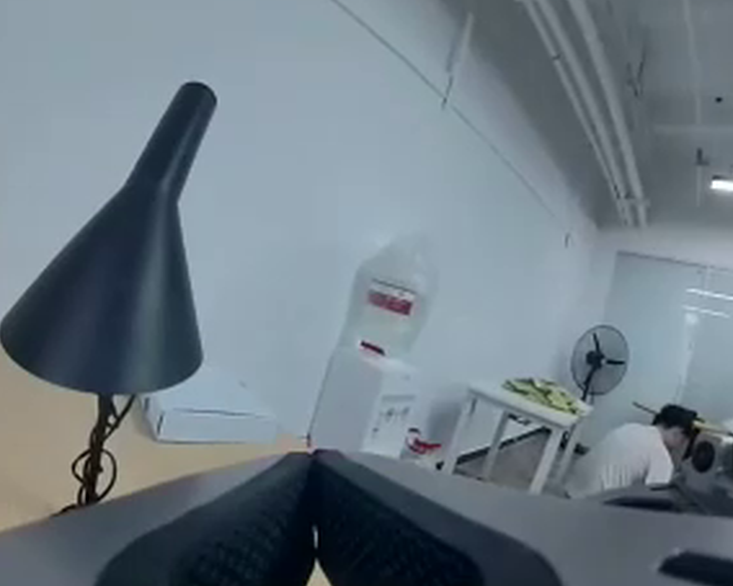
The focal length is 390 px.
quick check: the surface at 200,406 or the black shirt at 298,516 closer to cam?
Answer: not in view
